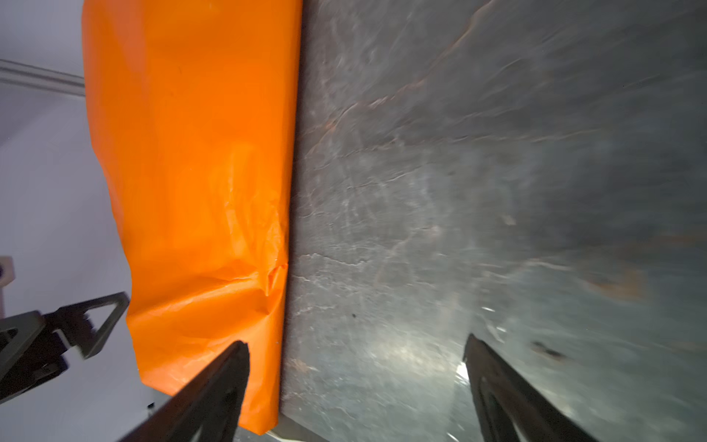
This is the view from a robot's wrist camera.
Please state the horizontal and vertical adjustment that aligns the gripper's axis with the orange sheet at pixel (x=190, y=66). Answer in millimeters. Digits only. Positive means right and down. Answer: -130, -96
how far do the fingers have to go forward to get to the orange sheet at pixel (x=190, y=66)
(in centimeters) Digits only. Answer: 16.3
